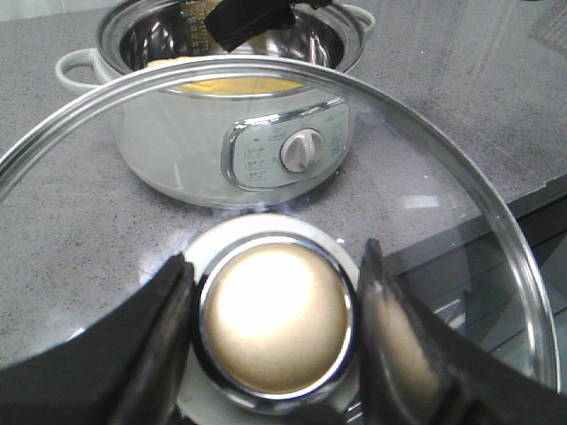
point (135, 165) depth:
394 mm
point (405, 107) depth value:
205 mm
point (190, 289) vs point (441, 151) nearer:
point (190, 289)
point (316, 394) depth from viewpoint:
101 mm
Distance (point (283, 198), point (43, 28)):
544 mm
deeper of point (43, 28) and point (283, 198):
point (43, 28)
